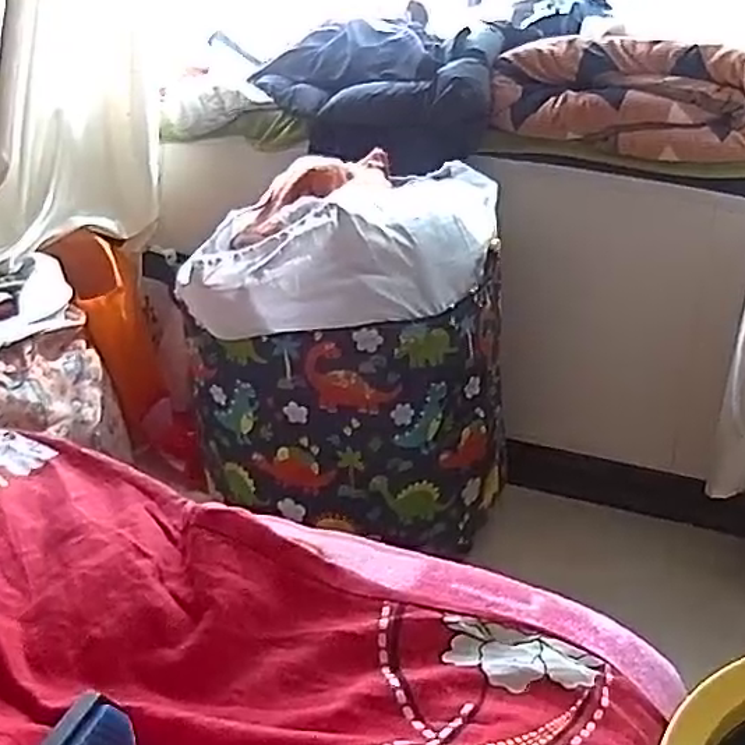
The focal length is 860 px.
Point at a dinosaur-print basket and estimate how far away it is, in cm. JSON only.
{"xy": [370, 431], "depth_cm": 127.7}
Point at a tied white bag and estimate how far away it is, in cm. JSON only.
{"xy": [362, 254], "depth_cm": 117.6}
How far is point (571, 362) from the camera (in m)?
1.602
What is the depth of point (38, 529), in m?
0.429
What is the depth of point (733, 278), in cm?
144.5
